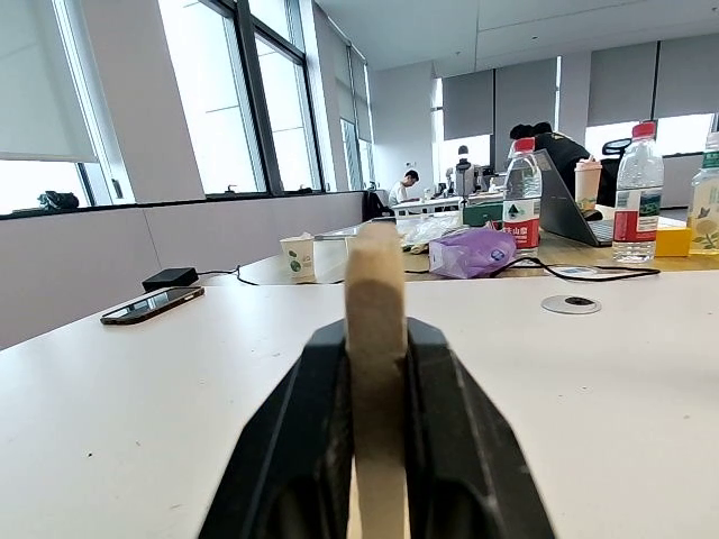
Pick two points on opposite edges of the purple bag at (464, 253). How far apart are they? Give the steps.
Physical size ~ 12.7 cm
Edge pixels: (429, 253), (513, 253)
Size in the image = 513 - 429 = 84 px
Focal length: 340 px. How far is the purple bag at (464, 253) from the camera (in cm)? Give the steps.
Distance = focal length * physical size / size in the image = 340 * 12.7 / 84 = 51.4 cm
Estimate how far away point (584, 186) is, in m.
0.806
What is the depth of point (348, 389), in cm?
7.3
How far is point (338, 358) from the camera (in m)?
0.073
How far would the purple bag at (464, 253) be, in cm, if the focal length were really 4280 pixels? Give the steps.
Distance = focal length * physical size / size in the image = 4280 * 12.7 / 84 = 647.1 cm
